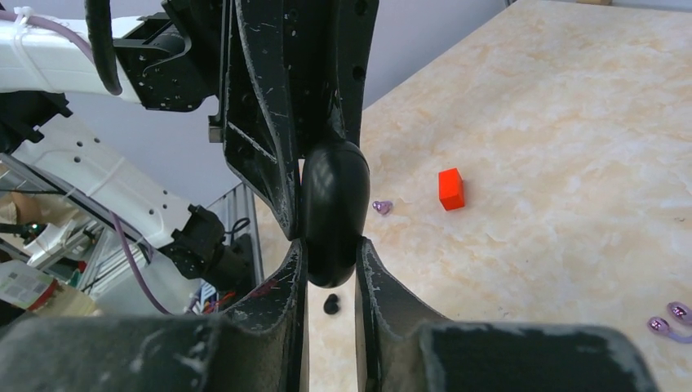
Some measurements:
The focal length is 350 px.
Q1. Of the spot at pixel (355, 139) and the spot at pixel (103, 97), which has the smaller depth? Tell me briefly.
A1. It's the spot at pixel (355, 139).

Q2. Tell me if the spot at pixel (409, 58) is farther away than the spot at pixel (90, 103). Yes or no?
A2. yes

Q3. Seen from the camera, which is farther off, the spot at pixel (378, 243) or the spot at pixel (649, 281)? Tell me briefly.
A3. The spot at pixel (378, 243) is deeper.

Q4. Straight-line distance, the spot at pixel (378, 243) to the spot at pixel (650, 349)? Tell me briefly.
A4. It's about 29cm.

